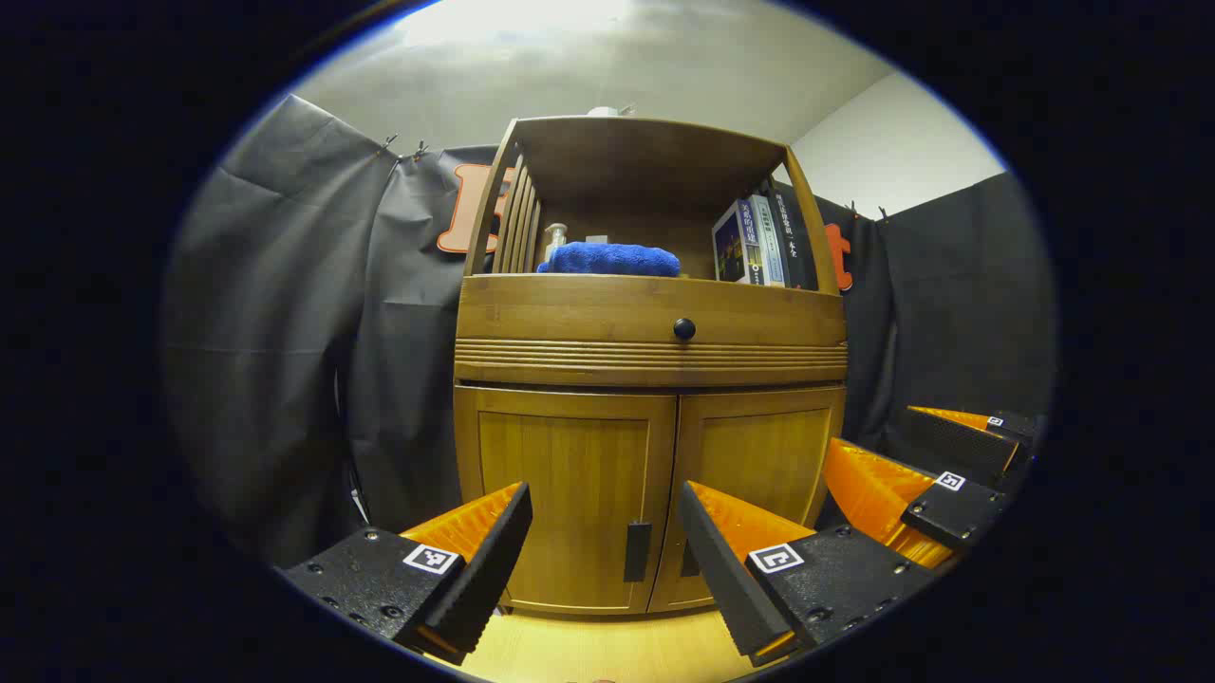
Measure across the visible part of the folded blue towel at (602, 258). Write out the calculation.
Real size ≈ 16.8 cm
Edges: (551, 257), (678, 261)
Apparent size = √((678 − 551)² + (261 − 257)²) = 127 px
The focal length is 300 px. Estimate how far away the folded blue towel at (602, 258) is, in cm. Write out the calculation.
Depth = focal length × real size / apparent size = 300 × 16.8 / 127 = 39.7 cm
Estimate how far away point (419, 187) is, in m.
0.67
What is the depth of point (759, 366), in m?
0.34
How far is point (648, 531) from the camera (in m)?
0.30
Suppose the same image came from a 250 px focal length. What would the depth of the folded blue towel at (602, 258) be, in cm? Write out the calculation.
Depth = focal length × real size / apparent size = 250 × 16.8 / 127 = 33.1 cm
